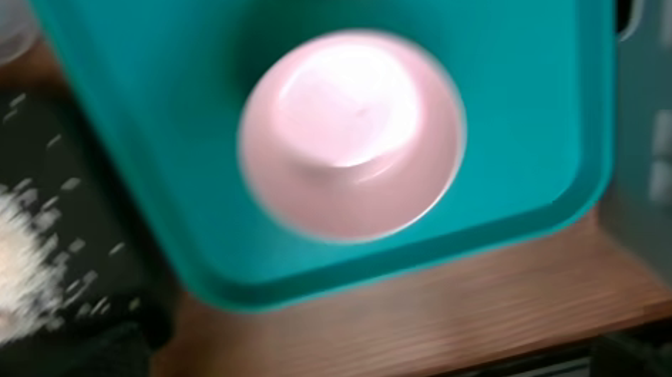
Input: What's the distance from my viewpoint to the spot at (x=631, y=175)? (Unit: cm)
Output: 28.2 centimeters
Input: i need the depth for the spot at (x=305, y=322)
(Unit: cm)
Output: 36.9 centimeters
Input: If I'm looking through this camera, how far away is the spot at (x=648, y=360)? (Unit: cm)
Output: 7.4 centimeters
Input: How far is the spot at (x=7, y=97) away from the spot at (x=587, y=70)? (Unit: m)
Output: 0.346 meters
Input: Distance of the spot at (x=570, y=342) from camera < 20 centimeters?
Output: no
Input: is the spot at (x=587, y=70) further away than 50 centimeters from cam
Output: no
